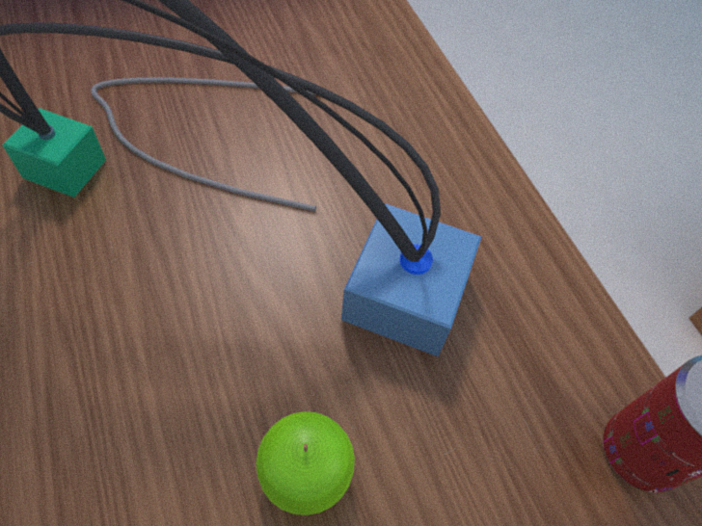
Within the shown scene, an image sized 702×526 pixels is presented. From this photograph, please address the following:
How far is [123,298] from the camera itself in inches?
20.77

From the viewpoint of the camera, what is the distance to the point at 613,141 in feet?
6.41

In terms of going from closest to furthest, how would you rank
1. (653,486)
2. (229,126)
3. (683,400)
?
(683,400)
(653,486)
(229,126)

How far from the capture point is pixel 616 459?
0.46 m

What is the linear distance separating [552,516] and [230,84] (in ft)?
1.76

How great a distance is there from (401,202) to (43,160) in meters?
0.34

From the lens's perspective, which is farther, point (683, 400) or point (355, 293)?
point (355, 293)

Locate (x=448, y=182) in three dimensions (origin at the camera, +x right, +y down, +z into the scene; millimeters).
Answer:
(102, -84, 622)

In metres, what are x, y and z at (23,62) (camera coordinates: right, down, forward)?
(-0.373, -0.229, 0.680)

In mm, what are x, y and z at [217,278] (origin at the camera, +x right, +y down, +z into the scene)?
(-122, 14, 544)

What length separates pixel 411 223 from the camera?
51.9 cm

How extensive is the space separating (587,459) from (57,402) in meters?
0.42

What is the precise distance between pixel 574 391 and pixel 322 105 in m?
0.34

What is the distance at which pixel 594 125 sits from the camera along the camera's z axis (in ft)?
6.52

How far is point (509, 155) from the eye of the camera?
0.65 m

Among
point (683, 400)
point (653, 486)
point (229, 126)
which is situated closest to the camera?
point (683, 400)

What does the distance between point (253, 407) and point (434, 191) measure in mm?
226

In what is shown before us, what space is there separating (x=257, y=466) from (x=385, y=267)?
0.602 ft

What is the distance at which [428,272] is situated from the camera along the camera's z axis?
49.2cm

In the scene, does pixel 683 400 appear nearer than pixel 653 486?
Yes

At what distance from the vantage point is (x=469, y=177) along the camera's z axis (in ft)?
2.06

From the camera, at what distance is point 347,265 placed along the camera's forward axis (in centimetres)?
56.0

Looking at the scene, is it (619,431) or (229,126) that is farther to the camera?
(229,126)
